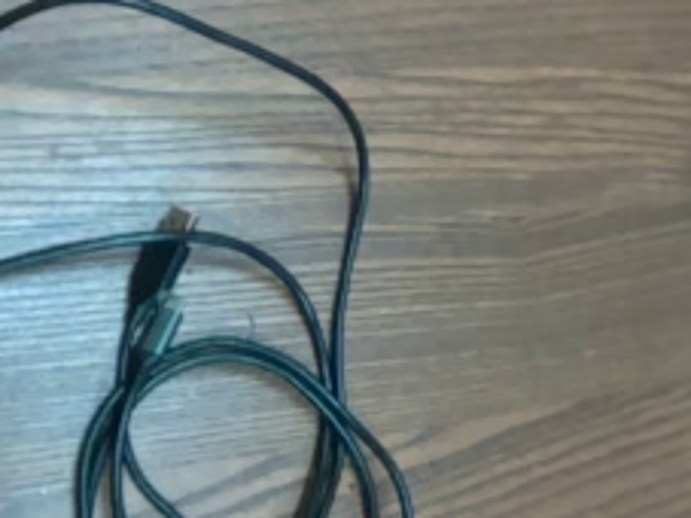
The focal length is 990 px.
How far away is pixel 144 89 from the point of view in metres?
0.416

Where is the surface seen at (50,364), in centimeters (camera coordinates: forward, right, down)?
(38.2, -11.5, 4.1)

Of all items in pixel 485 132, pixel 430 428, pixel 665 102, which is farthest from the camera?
pixel 665 102

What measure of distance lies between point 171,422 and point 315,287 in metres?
0.085

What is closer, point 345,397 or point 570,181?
point 345,397

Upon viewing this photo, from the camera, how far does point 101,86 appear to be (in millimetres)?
410

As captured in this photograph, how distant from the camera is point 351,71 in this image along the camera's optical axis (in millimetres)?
455

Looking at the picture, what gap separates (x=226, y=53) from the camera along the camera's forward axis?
43.3 centimetres

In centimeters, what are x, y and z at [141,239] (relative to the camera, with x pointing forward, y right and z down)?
(40.1, -8.2, -0.8)

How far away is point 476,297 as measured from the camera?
45.9cm

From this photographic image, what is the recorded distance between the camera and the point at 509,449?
0.452 metres

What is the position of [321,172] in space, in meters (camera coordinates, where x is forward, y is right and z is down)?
(0.441, -0.011, -0.038)

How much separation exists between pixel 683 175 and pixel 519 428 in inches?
6.54

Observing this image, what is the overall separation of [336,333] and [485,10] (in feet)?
0.585

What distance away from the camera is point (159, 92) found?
0.418 metres

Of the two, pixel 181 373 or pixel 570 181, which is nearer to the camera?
pixel 181 373

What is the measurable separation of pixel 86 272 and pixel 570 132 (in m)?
0.247

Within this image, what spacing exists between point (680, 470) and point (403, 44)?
0.814 ft

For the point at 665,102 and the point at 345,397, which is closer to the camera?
the point at 345,397

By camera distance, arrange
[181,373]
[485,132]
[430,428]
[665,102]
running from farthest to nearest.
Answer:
[665,102]
[485,132]
[430,428]
[181,373]

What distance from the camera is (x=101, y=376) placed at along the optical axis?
38.9cm

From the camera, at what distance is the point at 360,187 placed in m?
0.445

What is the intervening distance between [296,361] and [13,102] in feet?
0.506
